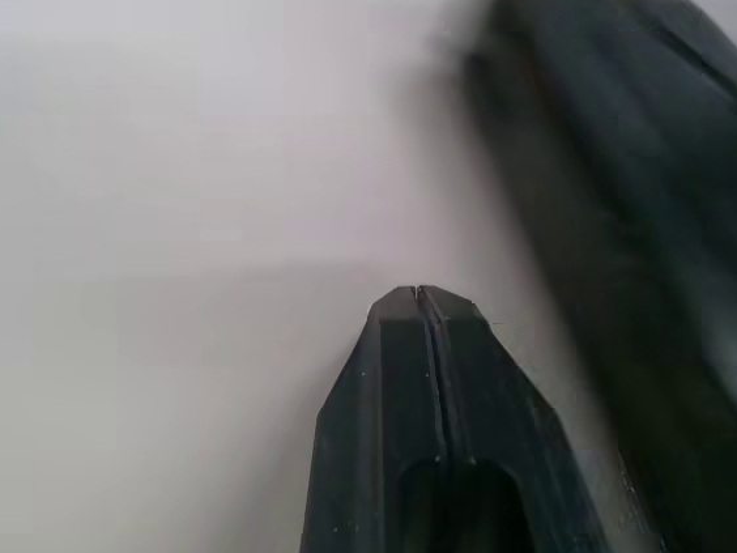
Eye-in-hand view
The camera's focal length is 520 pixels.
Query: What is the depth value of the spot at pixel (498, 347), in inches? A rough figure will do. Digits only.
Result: 3
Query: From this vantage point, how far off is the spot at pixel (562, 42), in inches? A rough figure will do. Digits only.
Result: 4
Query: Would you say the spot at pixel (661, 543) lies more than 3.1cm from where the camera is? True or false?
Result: true
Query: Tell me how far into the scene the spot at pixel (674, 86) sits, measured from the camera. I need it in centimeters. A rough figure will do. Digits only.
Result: 11
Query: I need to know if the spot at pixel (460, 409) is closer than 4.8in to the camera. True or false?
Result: true
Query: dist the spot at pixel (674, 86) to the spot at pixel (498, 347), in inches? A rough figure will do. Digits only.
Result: 3
